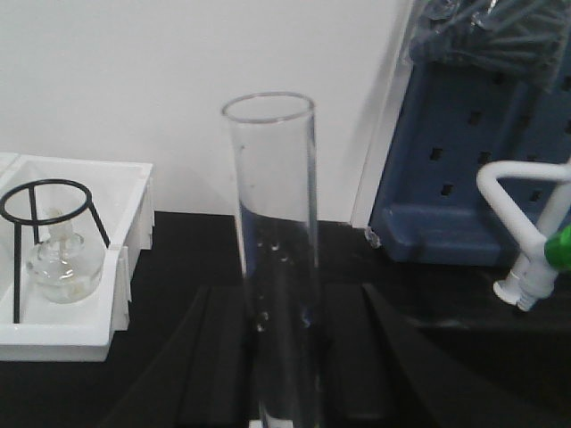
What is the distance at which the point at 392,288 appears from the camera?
57.2cm

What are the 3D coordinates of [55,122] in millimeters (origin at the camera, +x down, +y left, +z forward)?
(-103, 296, 578)

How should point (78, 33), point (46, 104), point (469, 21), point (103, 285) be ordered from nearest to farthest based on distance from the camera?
point (103, 285)
point (469, 21)
point (78, 33)
point (46, 104)

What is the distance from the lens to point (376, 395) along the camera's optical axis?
0.262 ft

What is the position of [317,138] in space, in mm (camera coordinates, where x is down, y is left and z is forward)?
(-88, -43, 611)

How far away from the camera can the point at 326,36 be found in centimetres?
53.9

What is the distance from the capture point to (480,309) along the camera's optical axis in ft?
1.83

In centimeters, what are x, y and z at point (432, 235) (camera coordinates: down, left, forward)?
(4.5, -19.6, 59.9)

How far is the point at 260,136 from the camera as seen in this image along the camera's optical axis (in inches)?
3.60

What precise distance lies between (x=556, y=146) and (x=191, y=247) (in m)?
0.51

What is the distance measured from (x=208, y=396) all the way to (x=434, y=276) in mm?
570

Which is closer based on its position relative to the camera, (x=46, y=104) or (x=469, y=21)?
(x=469, y=21)

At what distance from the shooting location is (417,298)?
0.56 m

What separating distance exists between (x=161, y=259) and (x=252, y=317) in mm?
493

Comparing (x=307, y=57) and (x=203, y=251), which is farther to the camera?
(x=203, y=251)

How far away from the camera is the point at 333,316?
3.93 inches

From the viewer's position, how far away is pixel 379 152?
24.27 inches

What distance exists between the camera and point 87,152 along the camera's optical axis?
603 mm

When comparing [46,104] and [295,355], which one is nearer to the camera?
[295,355]

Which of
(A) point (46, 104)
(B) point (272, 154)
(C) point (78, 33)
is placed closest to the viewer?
(B) point (272, 154)

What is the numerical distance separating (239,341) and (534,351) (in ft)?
1.87

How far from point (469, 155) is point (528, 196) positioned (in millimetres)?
121

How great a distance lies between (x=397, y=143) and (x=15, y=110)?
492mm
